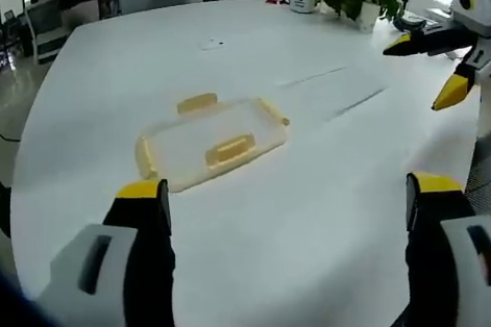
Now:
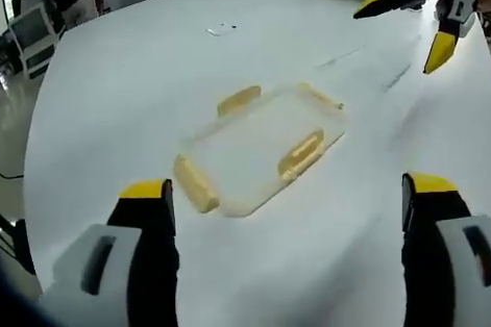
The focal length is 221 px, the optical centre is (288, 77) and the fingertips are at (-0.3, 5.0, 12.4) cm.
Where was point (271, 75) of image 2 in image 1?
[234, 87]
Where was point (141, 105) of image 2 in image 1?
[124, 99]
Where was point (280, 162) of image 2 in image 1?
[207, 155]
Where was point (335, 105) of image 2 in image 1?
[279, 119]
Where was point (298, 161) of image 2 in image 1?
[227, 158]
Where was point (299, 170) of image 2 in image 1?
[227, 165]
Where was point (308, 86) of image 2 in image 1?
[260, 101]
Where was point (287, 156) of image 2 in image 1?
[213, 150]
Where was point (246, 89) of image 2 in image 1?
[203, 94]
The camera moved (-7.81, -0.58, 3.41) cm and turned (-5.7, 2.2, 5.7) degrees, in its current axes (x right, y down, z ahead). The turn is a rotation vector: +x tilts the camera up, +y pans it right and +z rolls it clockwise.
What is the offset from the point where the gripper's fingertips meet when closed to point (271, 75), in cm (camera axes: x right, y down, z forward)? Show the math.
Same point in image 1: (234, 87)
Lens distortion: small
With the camera's turn undone = (234, 87) rotated by (5.7, -2.2, -5.7) degrees = (225, 71)
Disparity in x = 225 - 271 = -46 px
Pixels from centre = 225 - 288 = -63 px
Depth = (focal length * move right - pixels from centre * move ahead) / disparity = (221 * (-7.81) - (-63) * 3.41) / (-46) = (-1726.01 - (-214.83)) / (-46) = -1511.18 / (-46) = 32.9 cm
Right of the camera = (x - centre x) * depth / focal length = (271 - 288) * 32.9 / 221 = -2.5 cm
Down from the camera = (y - centre y) * depth / focal length = (75 - 77) * 32.9 / 221 = -0.3 cm
Offset = (right, down, depth) - fingertips = (-2.5, -0.3, 32.9) - (-0.3, 5.0, 12.4) = (-2.2, -5.3, 20.5) cm
Between the fingers? no
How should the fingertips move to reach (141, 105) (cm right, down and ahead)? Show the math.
Same point in image 1: (124, 99)
Lens distortion: too large to triangulate
Depth by eye ~ 26.5 cm
Right of the camera ~ -21.1 cm
Down from the camera ~ 4.0 cm
Offset = (right, down, depth) - fingertips = (-21.1, 4.0, 26.5) - (-0.3, 5.0, 12.4) = (-20.8, -1.0, 14.1) cm
Between the fingers? no
